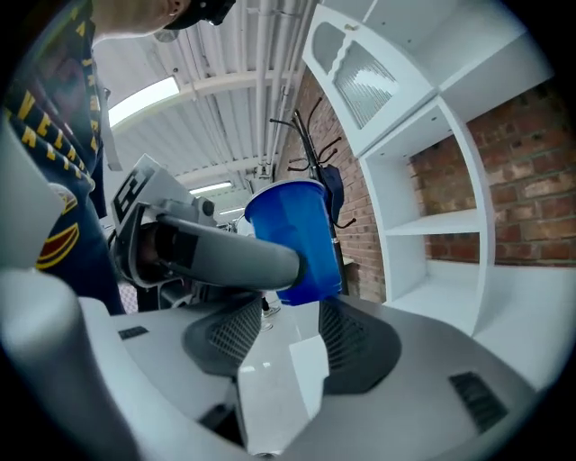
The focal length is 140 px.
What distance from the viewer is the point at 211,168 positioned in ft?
9.036

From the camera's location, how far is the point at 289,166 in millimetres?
2129

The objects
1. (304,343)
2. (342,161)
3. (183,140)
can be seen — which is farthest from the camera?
(183,140)

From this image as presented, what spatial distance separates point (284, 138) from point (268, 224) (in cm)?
244.1

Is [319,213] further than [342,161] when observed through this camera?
No

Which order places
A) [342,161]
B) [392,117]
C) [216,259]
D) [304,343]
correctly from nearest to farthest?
[216,259], [392,117], [304,343], [342,161]

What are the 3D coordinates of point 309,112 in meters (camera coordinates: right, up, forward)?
(0.212, 1.156, 1.124)

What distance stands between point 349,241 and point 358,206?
32.2cm

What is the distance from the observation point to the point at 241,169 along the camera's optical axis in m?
3.041

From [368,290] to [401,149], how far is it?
98.1cm

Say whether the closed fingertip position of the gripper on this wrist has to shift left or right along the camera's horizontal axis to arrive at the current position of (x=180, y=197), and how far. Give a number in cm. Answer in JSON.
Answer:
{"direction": "left", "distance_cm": 11.2}

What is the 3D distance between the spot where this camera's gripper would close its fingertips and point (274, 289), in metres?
0.021

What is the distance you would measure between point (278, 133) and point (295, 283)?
2251mm

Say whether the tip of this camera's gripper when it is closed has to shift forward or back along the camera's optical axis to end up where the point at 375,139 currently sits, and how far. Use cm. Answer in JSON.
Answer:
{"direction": "forward", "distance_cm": 18.5}

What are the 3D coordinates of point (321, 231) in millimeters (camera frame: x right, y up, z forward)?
(26, -3, 102)

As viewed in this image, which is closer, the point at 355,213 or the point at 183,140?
the point at 355,213

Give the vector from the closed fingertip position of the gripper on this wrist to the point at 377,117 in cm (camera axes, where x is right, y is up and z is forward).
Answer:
(23.8, 33.7, 14.8)

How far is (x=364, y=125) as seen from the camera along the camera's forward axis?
30.6cm

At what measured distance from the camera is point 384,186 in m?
0.373

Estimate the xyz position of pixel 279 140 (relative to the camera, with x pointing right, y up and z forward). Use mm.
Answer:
(-145, 1462, 2038)

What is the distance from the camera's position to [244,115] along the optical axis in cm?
170.4

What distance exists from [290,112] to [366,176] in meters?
1.802

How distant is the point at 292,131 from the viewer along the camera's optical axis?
1.641m

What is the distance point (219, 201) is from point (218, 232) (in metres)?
3.472

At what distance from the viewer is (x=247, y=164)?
2943 mm

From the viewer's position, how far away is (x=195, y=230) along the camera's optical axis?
84 millimetres

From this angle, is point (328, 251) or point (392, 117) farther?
point (392, 117)
